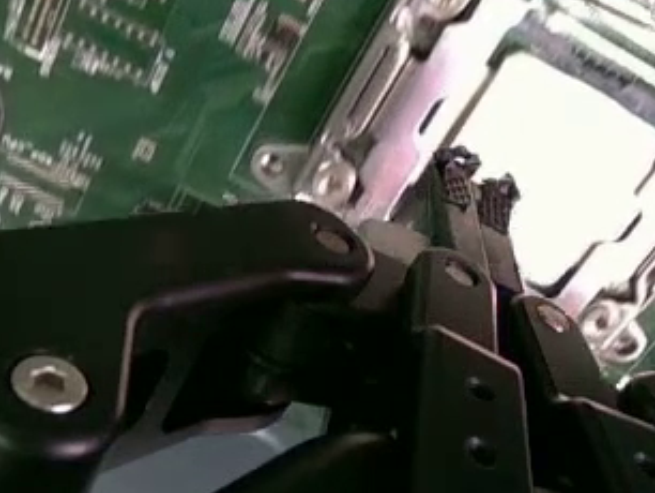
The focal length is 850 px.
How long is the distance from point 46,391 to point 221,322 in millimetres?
31

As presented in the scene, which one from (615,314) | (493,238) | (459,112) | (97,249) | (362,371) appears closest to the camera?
(97,249)

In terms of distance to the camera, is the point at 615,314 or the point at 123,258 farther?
the point at 615,314

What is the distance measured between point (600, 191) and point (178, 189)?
0.091 meters

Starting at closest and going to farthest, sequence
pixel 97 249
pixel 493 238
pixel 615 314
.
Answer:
pixel 97 249
pixel 493 238
pixel 615 314

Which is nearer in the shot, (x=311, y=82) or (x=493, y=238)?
(x=493, y=238)

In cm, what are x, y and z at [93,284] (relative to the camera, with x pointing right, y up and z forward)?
(-2.4, -0.4, 8.8)

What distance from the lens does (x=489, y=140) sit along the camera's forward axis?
6.67 inches

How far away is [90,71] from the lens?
179mm

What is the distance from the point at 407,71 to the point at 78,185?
0.078m

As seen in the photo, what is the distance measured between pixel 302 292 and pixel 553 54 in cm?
8.5

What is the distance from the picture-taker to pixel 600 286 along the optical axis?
185mm

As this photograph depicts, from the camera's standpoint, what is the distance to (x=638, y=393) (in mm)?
118

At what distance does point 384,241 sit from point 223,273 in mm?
41

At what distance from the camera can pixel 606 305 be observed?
0.619 ft

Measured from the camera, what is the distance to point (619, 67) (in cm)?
16.4

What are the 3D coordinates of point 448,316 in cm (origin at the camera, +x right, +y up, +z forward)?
(1.6, -0.9, 11.1)

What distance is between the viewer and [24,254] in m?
0.087

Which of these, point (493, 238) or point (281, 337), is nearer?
point (281, 337)

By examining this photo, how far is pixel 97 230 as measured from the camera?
95mm

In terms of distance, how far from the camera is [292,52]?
0.565ft

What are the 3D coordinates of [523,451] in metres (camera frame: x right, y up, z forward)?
(0.020, -0.021, 0.086)

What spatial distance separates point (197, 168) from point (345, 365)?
86 mm
